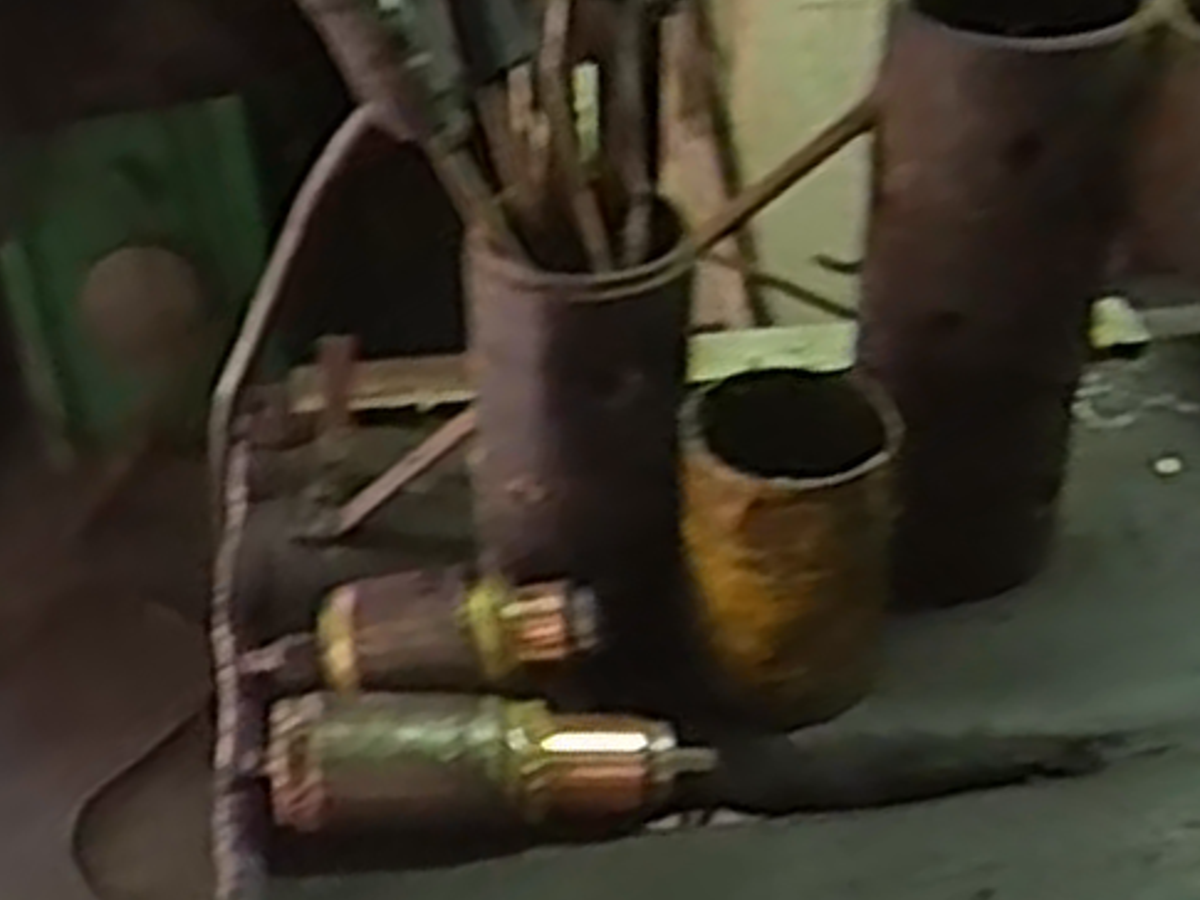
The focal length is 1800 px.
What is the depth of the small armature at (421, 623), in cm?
67.1
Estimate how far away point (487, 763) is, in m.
0.625
